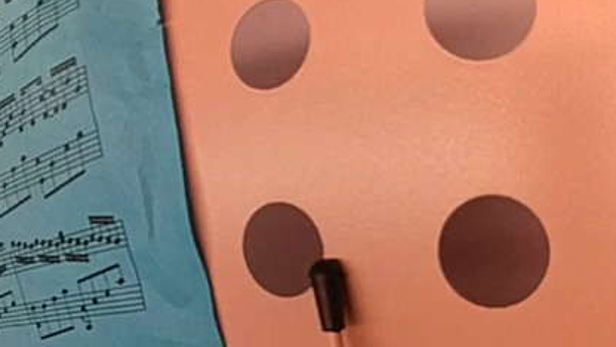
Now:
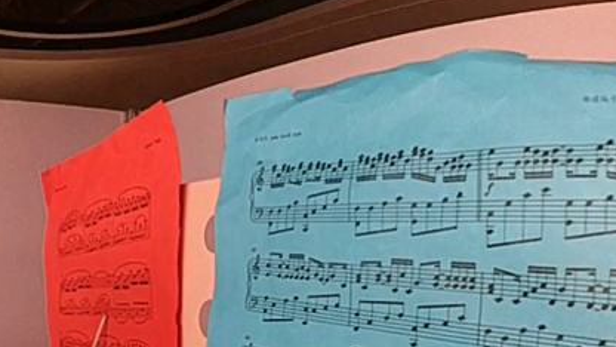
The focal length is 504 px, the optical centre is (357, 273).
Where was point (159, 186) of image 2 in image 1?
out of view
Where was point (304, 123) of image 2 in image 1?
out of view
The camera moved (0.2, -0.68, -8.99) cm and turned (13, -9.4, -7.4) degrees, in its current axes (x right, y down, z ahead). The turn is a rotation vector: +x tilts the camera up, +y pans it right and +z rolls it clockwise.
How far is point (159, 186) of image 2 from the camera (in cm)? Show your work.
Same point in image 1: out of view, so can't triangulate
Depth by eye ~ 26.2 cm
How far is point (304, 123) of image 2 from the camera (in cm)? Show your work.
Same point in image 1: out of view, so can't triangulate
Depth by eye ~ 20.9 cm
